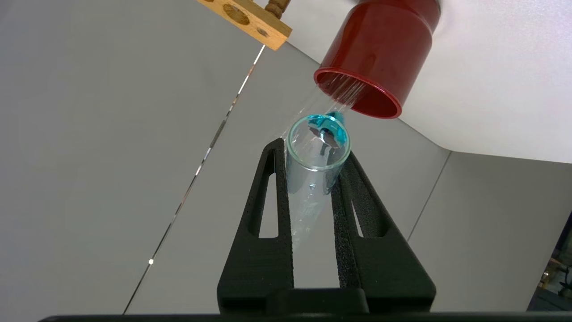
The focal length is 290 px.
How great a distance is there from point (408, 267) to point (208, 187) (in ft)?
1.294

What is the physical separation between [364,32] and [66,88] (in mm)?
373

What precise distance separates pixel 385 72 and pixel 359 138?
0.295 meters

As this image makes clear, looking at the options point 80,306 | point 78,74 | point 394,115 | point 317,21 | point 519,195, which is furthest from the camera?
point 519,195

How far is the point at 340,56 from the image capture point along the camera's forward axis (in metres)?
0.226

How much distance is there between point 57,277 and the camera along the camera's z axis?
1.295 ft

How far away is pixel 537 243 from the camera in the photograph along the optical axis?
0.692m

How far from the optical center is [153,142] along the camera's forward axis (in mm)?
407

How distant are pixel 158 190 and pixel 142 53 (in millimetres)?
191

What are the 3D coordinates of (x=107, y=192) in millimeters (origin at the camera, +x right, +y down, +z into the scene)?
(-246, 46, 399)

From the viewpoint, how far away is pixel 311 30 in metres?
0.370

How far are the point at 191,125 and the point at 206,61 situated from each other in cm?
9.4

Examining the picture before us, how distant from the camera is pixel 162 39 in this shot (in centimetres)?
39.1

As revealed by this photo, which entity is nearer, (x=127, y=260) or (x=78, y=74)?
(x=78, y=74)

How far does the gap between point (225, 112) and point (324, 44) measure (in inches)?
6.73

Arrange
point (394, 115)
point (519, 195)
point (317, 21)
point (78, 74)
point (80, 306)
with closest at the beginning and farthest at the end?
point (394, 115) → point (317, 21) → point (78, 74) → point (80, 306) → point (519, 195)

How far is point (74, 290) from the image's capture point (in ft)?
1.318

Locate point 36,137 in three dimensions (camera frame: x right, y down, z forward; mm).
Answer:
(-318, -27, 368)

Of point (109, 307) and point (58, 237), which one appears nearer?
point (58, 237)

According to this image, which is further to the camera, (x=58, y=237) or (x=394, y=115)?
(x=58, y=237)

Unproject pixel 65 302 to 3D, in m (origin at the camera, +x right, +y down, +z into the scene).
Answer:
(-0.306, 0.201, 0.401)

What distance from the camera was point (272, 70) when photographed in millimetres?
441

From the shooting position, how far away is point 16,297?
0.386 meters
